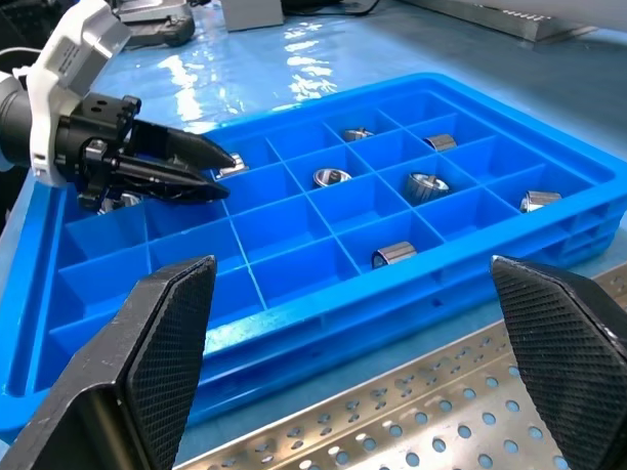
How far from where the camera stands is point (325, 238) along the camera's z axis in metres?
0.237

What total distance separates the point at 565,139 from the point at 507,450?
0.191 metres

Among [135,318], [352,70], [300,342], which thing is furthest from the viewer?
[352,70]

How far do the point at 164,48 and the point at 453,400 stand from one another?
32.57 inches

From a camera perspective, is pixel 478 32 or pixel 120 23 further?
pixel 478 32

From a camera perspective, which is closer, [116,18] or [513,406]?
[513,406]

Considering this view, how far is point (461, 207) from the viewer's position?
0.262 m

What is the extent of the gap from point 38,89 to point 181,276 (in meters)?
0.216

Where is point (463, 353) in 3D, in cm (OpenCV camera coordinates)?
(7.2, 5.7, 19.6)

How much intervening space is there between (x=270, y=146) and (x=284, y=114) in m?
0.029

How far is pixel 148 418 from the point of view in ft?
0.205

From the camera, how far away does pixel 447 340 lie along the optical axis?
0.222 metres

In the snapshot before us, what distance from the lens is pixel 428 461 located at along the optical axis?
181mm

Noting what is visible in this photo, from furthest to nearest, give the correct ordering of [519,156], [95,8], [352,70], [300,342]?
[352,70] → [519,156] → [95,8] → [300,342]

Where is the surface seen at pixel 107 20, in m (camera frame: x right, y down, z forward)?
(-0.120, -0.124, 0.230)

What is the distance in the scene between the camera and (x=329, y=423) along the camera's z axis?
0.596 ft

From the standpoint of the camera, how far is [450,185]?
291 mm

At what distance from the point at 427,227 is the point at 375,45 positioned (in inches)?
20.85

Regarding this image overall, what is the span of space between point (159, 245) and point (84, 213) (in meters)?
0.089

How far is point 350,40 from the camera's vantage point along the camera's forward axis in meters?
0.712

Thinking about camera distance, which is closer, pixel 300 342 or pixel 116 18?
pixel 300 342

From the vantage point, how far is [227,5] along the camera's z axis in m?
0.807

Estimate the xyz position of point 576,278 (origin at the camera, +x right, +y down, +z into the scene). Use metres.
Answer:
(0.052, 0.009, 0.080)
